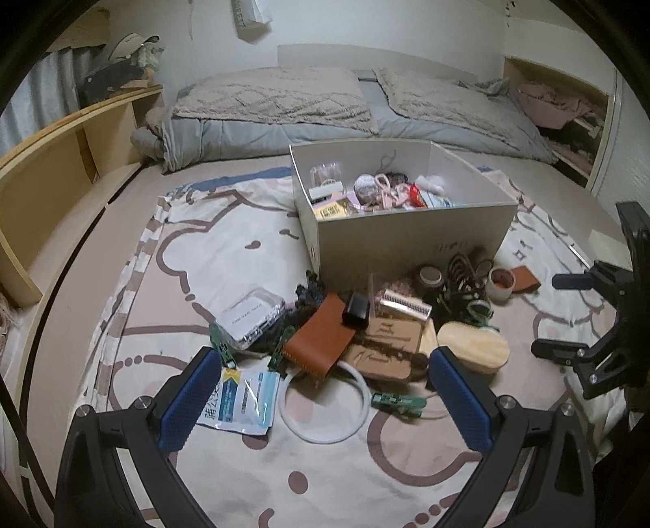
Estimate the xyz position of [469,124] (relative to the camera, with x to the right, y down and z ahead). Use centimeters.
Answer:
(61.5, -64.5, 76.8)

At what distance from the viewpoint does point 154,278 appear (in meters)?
0.299

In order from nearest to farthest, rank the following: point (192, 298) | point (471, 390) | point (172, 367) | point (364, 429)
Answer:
point (471, 390), point (364, 429), point (172, 367), point (192, 298)

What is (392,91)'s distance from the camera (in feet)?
2.587

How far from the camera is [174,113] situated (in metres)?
0.536

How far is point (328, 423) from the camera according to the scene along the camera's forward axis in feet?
0.652

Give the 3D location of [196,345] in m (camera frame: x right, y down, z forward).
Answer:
(-0.138, 0.074, 0.241)

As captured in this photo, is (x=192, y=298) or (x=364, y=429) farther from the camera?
(x=192, y=298)

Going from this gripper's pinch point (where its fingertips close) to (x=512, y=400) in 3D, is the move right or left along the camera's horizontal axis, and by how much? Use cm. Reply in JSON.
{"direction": "right", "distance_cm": 6.5}

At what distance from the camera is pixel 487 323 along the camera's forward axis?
0.853 feet

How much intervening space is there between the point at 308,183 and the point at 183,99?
63.7cm

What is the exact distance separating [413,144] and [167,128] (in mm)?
688

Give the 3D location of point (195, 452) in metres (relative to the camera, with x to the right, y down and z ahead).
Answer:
(-0.114, 0.155, 0.160)

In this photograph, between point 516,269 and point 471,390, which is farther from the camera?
point 516,269

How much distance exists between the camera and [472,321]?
0.263 m

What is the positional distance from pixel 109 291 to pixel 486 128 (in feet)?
4.391

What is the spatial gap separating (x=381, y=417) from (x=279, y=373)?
0.108 m

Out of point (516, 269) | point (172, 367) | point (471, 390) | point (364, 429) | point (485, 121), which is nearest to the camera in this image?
point (471, 390)

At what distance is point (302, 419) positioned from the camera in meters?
0.201

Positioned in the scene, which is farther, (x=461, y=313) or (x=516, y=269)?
(x=516, y=269)

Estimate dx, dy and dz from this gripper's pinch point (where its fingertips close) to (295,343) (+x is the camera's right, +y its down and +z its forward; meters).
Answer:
(-0.024, 0.022, 0.082)

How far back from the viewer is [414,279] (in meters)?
0.304

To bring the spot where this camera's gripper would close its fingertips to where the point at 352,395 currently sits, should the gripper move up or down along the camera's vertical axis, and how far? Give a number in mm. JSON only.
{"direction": "down", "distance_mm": 78}

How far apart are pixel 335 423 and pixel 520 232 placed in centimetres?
52.4

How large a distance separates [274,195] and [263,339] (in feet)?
1.043

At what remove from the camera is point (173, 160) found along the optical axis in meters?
0.584

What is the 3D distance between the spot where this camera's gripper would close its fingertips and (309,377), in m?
0.120
